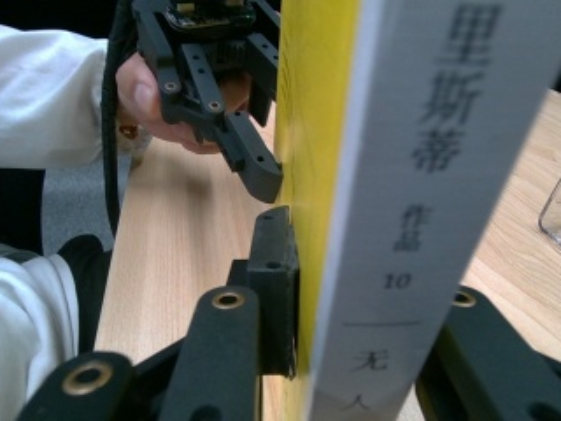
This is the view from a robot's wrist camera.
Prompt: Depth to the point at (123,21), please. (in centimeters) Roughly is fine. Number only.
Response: 22

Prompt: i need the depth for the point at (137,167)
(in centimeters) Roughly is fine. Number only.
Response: 35

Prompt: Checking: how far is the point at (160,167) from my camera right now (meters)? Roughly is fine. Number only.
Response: 0.35

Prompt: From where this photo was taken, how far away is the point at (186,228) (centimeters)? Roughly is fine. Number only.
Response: 28

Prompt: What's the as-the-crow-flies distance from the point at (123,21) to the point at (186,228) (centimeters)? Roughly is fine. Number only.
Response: 14

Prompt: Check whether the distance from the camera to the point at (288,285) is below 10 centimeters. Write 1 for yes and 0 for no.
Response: 1

